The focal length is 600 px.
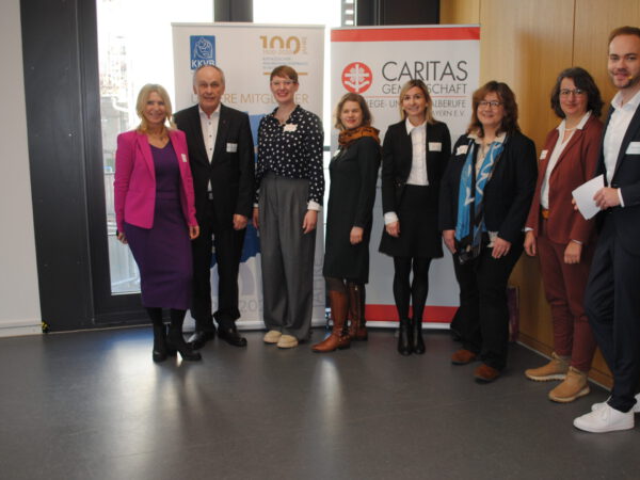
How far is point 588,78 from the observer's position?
113 inches

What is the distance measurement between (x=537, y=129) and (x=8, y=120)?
3513mm

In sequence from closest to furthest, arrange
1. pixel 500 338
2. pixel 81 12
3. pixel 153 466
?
pixel 153 466, pixel 500 338, pixel 81 12

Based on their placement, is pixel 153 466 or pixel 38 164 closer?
pixel 153 466

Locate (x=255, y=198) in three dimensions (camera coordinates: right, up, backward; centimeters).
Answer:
(-42, 27, -399)

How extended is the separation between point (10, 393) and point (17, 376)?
0.93 feet

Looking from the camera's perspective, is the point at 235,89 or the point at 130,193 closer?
the point at 130,193

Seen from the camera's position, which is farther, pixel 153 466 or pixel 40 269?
pixel 40 269

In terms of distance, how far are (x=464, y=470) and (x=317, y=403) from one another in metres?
0.90

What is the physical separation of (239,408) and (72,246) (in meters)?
2.12

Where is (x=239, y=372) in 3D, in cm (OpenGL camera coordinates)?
(-46, -77, -352)

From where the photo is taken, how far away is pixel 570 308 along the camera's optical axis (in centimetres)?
308

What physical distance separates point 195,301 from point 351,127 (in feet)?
5.09

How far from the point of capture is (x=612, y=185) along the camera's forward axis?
2587 millimetres

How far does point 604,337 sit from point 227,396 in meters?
1.88

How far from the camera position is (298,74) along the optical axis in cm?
427

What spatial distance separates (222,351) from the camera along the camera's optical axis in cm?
392

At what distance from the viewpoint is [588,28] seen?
10.6ft

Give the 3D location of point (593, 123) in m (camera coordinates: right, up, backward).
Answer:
(1.33, 0.57, -2.87)

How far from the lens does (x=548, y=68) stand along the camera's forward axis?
361 cm

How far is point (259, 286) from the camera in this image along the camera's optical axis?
14.5ft

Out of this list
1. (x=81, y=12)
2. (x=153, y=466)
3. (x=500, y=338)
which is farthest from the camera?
(x=81, y=12)

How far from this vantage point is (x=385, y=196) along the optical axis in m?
3.62
